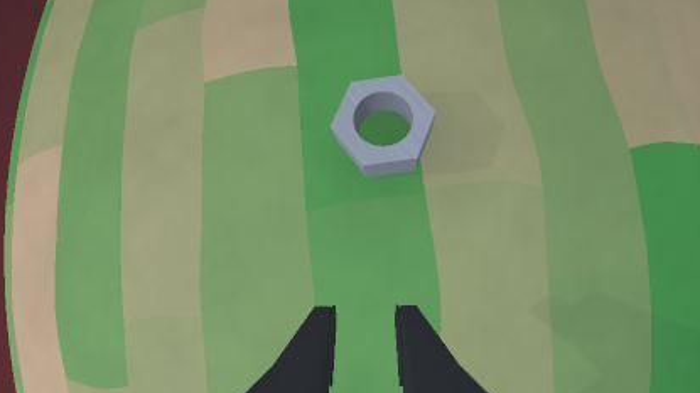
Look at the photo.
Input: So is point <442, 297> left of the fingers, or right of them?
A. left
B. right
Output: B.
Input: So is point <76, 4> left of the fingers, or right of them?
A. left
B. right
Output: A.
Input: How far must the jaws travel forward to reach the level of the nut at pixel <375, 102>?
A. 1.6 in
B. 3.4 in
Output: B.
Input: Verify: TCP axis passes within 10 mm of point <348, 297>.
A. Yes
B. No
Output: B.
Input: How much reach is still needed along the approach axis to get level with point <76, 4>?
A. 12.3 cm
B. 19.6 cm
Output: B.
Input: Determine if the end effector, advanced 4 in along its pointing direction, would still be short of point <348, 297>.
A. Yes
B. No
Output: B.
